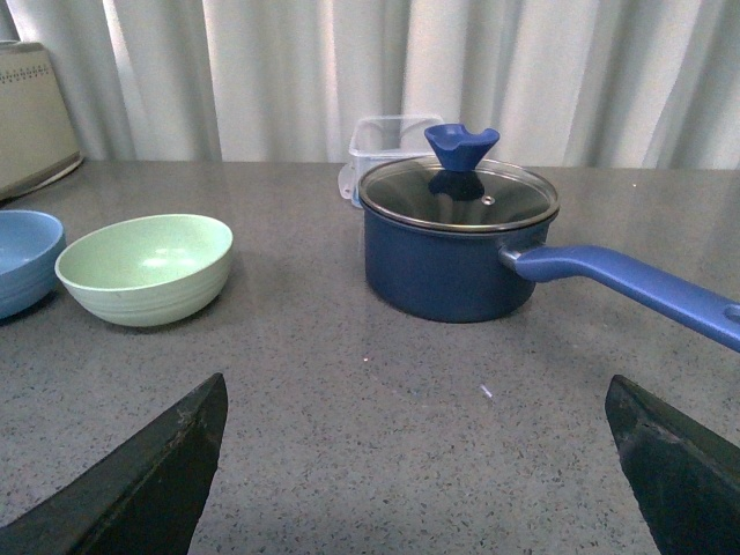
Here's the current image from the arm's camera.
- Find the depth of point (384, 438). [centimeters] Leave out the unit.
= 28.3
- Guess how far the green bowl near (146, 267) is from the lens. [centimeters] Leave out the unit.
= 43.3
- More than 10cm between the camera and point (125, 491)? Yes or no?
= No
